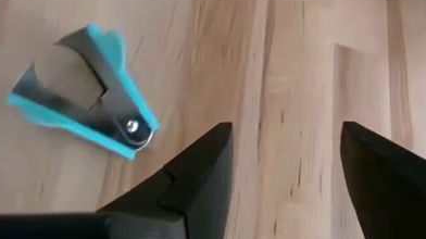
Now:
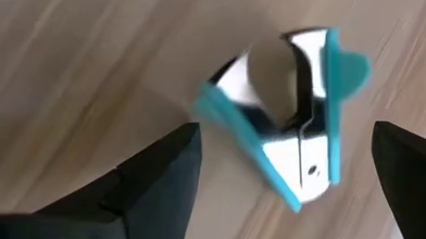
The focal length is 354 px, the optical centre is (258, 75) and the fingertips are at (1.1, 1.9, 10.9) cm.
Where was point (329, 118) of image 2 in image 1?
[124, 85]
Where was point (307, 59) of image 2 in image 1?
[81, 50]
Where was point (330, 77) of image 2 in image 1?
[105, 56]
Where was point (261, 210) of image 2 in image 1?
[113, 170]
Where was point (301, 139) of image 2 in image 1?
[108, 108]
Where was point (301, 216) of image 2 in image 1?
[140, 161]
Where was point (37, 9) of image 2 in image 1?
out of view
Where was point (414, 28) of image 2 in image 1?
out of view
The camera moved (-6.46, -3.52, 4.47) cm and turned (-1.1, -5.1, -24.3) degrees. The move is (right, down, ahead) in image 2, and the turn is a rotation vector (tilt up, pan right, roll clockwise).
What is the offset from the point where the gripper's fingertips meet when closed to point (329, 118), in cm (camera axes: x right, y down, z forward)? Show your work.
Same point in image 1: (124, 85)
Lens distortion: small
With the camera's turn undone = (124, 85) rotated by (1.1, 5.1, 24.3) degrees = (167, 30)
Parallax in x = 167 - 329 = -162 px
Pixels from centre = 167 - 258 = -91 px
Depth = (focal length × move right - pixels from centre × move ahead) / parallax = (354 × (-6.46) - (-91) × 4.47) / (-162) = (-2286.84 - (-406.77)) / (-162) = -1880.07 / (-162) = 11.6 cm
Right of the camera = (x - centre x) × depth / focal length = (329 - 258) × 11.6 / 354 = 2.3 cm
Down from the camera = (y - centre y) × depth / focal length = (118 - 75) × 11.6 / 354 = 1.4 cm
From the fingertips = (right, down, depth) - fingertips = (2.3, 1.4, 11.6) - (1.1, 1.9, 10.9) = (1.2, -0.5, 0.7) cm
Would closing now pinch that exact spot? maybe
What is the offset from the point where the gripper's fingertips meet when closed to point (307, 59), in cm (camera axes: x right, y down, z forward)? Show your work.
Same point in image 1: (81, 50)
Lens distortion: small
With the camera's turn undone = (81, 50) rotated by (1.1, 5.1, 24.3) degrees = (144, -17)
Parallax in x = 144 - 307 = -163 px
Pixels from centre = 144 - 258 = -114 px
Depth = (focal length × move right - pixels from centre × move ahead) / parallax = (354 × (-6.46) - (-114) × 4.47) / (-163) = (-2286.84 - (-509.58)) / (-163) = -1777.26 / (-163) = 10.9 cm
Right of the camera = (x - centre x) × depth / focal length = (307 - 258) × 10.9 / 354 = 1.5 cm
Down from the camera = (y - centre y) × depth / focal length = (59 - 75) × 10.9 / 354 = -0.5 cm
From the fingertips = (right, down, depth) - fingertips = (1.5, -0.5, 10.9) - (1.1, 1.9, 10.9) = (0.4, -2.4, 0.0) cm
Would closing now pinch that exact spot? no
